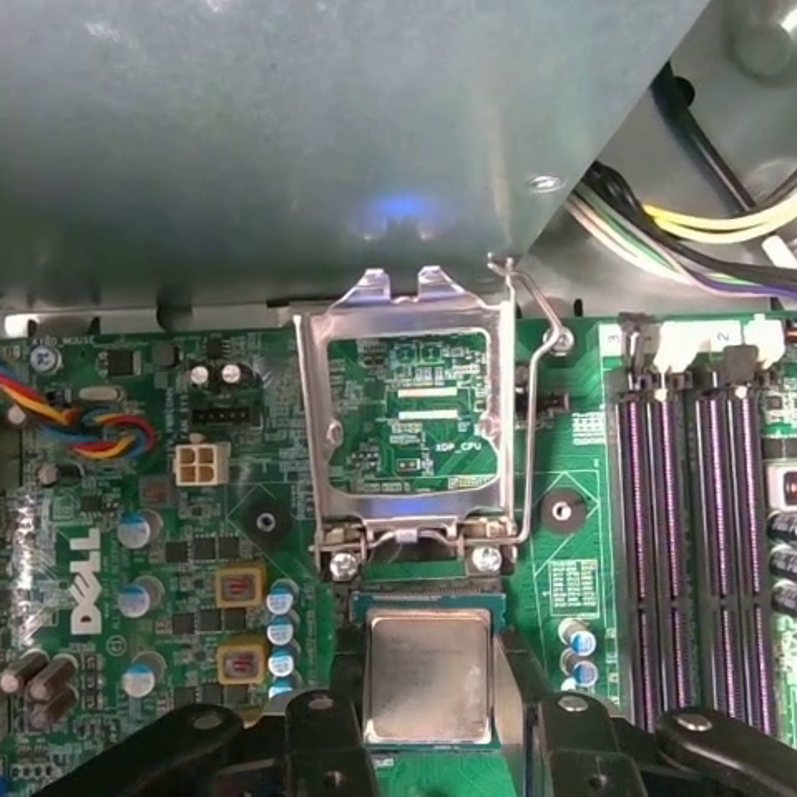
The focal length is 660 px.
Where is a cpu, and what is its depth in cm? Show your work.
Position in the image: (430, 666)
Edge pixels: (428, 608), (428, 748)
Span in the image = 748 - 608 = 140 px
Actual span: about 3.4 cm
Depth = focal length * actual span / span in the image = 660 * 3.4 / 140 = 16.0 cm
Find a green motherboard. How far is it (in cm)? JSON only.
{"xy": [588, 581], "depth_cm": 16.6}
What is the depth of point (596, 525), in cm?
16.7
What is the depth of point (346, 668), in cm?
13.4
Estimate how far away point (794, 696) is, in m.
0.16
